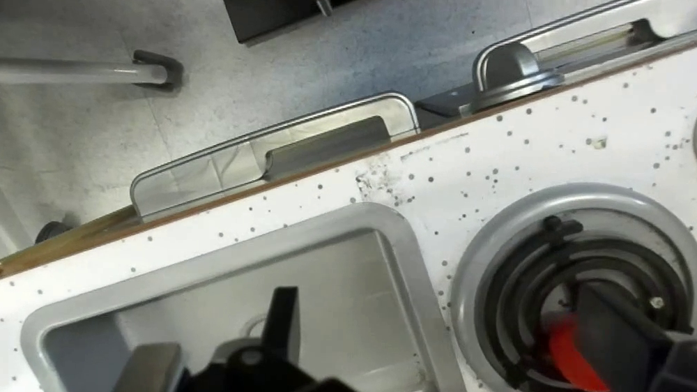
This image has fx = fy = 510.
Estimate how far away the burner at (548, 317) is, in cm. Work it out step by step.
True size ≈ 13.4 cm
Edge pixels: (481, 379), (666, 210)
Apparent size = √((666 - 481)² + (379 - 210)²) = 251 px
Distance from the camera = focal length · true size / apparent size = 510 · 13.4 / 251 = 27.2 cm
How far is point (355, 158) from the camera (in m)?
0.281
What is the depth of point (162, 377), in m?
0.101
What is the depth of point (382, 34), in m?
0.801
